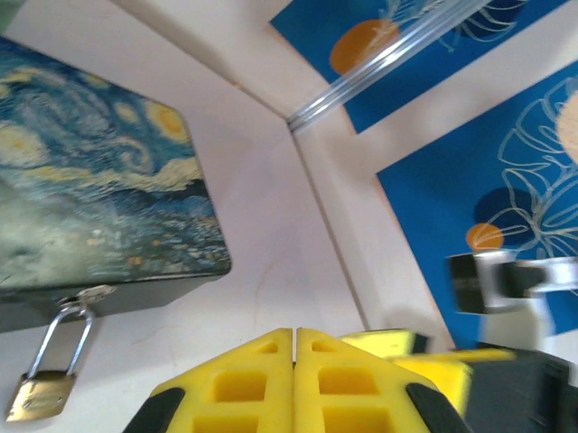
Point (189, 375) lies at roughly 0.068 meters from the camera.
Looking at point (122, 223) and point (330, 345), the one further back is point (122, 223).
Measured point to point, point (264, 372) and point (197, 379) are 0.013 meters apart.
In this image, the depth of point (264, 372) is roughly 0.070 meters.
